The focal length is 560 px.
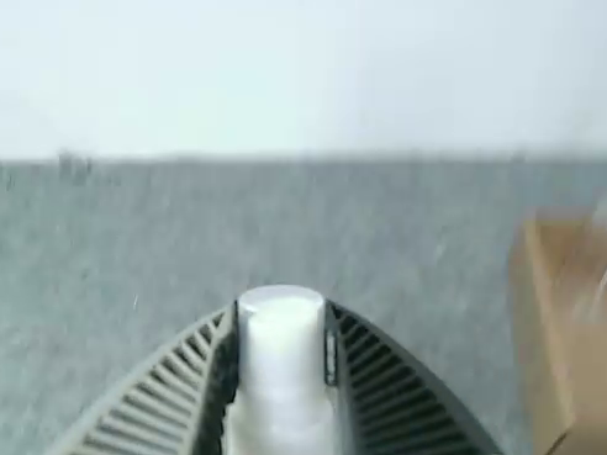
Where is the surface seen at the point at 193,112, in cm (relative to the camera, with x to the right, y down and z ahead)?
(-9.8, -10.2, 49.6)

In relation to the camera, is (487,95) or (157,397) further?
(487,95)

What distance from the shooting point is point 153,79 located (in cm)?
47.1

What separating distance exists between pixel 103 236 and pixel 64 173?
0.298 ft

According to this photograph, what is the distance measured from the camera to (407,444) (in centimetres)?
8.4

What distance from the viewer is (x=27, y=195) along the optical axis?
1.570ft

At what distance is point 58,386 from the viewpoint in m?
0.359

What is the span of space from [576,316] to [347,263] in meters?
0.165

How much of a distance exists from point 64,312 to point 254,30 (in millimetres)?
255

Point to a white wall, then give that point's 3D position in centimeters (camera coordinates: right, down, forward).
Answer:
[291,42], at (-0.9, -14.9, 44.8)

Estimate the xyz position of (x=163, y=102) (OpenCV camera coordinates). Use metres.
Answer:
(-0.122, -0.109, 0.488)

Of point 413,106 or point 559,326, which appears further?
point 413,106

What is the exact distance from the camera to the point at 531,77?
1.566 feet

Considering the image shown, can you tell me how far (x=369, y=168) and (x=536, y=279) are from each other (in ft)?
0.600

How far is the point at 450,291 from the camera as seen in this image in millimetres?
402

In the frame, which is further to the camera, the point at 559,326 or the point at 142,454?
the point at 559,326

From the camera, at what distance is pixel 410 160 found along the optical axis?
0.500 m

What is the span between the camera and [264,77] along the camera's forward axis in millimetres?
471
